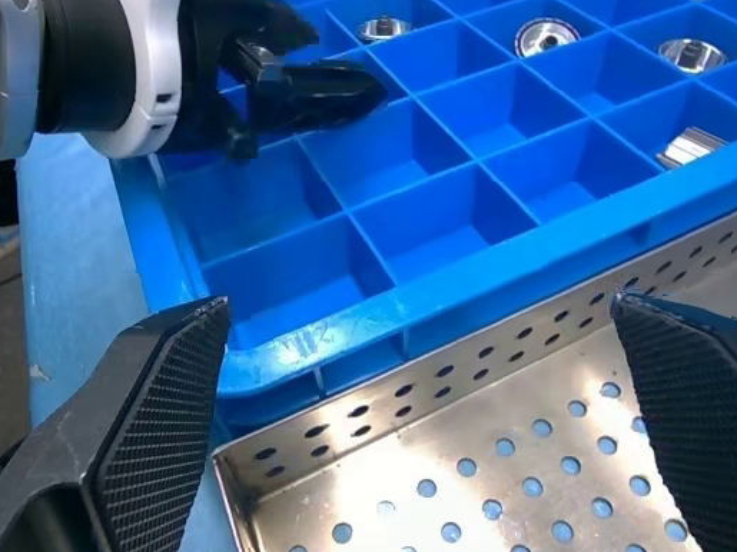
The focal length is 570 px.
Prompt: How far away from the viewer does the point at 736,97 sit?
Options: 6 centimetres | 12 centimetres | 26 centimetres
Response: 26 centimetres

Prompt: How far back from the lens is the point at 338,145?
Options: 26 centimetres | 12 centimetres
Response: 26 centimetres

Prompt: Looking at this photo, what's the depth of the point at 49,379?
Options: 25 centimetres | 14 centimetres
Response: 25 centimetres

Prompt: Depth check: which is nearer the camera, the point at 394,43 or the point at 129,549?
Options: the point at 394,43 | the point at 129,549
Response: the point at 129,549

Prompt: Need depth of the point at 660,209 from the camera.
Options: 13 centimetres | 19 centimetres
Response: 19 centimetres

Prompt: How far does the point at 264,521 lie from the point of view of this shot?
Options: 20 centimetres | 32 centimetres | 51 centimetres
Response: 20 centimetres

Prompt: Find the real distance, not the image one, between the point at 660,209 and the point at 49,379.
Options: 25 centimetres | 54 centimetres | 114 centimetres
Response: 25 centimetres

